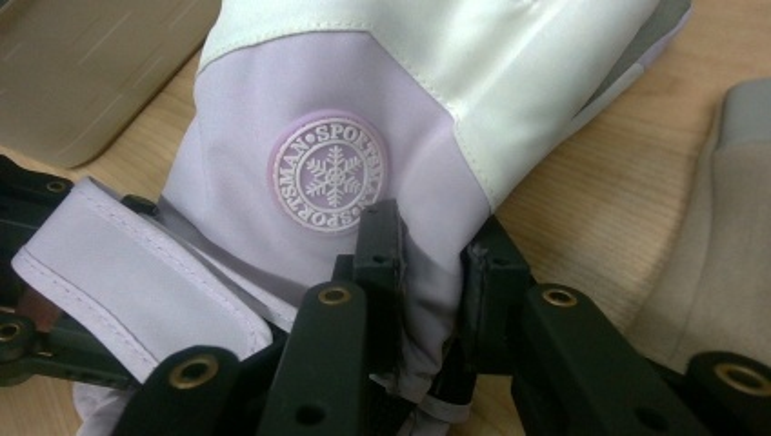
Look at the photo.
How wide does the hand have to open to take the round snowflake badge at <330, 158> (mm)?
Something like 27 millimeters.
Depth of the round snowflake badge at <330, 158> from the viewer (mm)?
Close to 87 millimeters.
